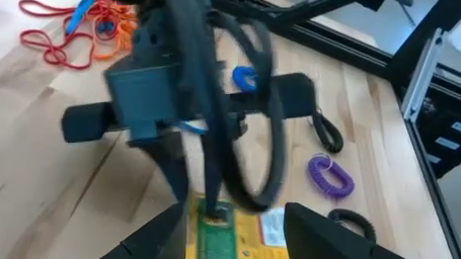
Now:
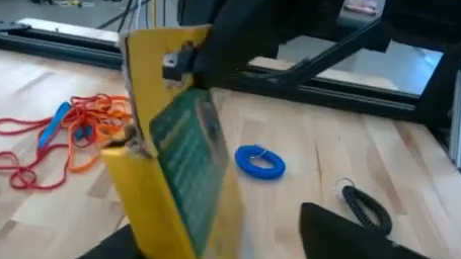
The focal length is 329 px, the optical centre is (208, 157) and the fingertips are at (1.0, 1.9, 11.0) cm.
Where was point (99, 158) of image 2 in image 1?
[118, 52]
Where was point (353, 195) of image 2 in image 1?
[319, 121]
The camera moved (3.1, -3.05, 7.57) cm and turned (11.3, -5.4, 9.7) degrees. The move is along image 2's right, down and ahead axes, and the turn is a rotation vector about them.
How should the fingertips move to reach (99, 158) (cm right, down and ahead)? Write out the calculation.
Match in image 1: (118, 52)
Lens distortion: small
With the camera's turn undone = (118, 52) rotated by (-11.3, 5.4, -9.7) degrees = (143, 134)
Shift in x = 143 - 99 = 44 px
Pixels from centre = 143 - 208 = -65 px
Depth = (focal length * move right - pixels from centre * move ahead) / shift = (329 * 3.1 - (-65) * 7.57) / 44 = (1019.9 - (-492.05)) / 44 = 1511.95 / 44 = 34.4 cm
Right of the camera = (x - centre x) * depth / focal length = (99 - 208) * 34.4 / 329 = -11.4 cm
Down from the camera = (y - centre y) * depth / focal length = (158 - 157) * 34.4 / 329 = 0.1 cm
Offset = (right, down, depth) - fingertips = (-11.4, 0.1, 34.4) - (1.0, 1.9, 11.0) = (-12.4, -1.8, 23.4) cm
Would the fingertips close on that exact spot? no
